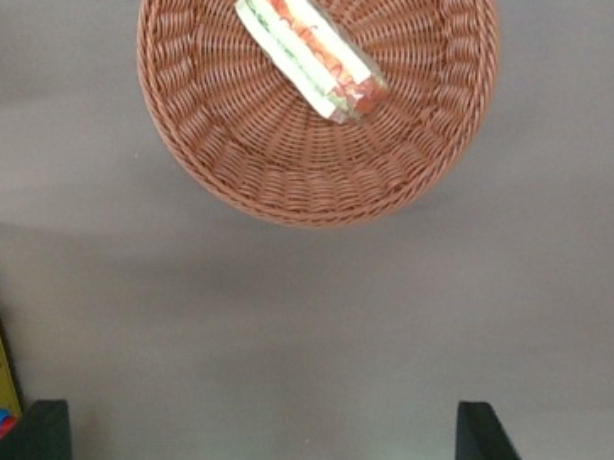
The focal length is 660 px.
the basket at <197, 110> depth value: 580 millimeters
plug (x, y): no plug in view
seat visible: no
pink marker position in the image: pink marker not visible
